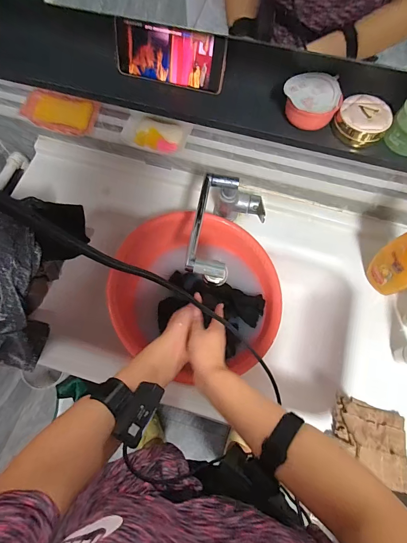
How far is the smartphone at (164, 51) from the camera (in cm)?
46.4
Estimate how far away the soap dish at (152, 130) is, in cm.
60.2
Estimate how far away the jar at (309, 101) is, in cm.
44.5
